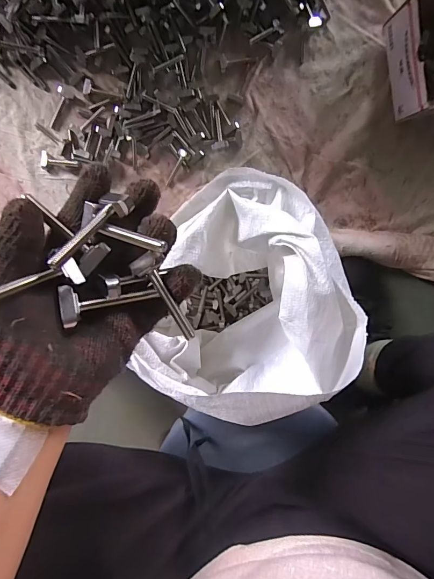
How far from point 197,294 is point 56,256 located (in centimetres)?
39.9

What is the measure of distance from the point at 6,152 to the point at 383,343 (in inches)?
24.39

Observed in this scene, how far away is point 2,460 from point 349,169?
590mm

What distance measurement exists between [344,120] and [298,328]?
0.384 metres

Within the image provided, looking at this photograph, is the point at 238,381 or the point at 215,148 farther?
the point at 215,148

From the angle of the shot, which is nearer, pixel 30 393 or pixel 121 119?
pixel 30 393

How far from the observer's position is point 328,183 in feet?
1.953

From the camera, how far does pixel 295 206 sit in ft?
1.290

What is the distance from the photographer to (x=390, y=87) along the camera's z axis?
1.873ft

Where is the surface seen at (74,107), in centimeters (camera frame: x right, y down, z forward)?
(-21.9, -27.9, 56.3)

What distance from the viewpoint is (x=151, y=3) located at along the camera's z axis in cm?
52.3

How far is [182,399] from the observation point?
372 millimetres

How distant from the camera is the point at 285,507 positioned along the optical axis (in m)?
0.348

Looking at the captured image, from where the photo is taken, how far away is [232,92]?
0.569m

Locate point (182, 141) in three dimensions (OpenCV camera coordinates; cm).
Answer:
(-5.4, -23.1, 57.3)

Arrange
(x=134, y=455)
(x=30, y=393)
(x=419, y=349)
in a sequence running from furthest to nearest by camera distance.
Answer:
(x=419, y=349) → (x=134, y=455) → (x=30, y=393)

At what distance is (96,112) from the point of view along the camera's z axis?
0.559 m

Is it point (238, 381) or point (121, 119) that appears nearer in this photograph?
point (238, 381)

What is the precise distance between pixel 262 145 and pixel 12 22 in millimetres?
401

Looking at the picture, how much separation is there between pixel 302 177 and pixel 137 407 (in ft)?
1.580

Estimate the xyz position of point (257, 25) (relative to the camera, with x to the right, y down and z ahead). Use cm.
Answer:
(6.2, -40.1, 55.3)

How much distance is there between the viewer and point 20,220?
0.205 m

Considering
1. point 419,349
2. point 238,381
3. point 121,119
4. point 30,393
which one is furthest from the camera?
point 121,119
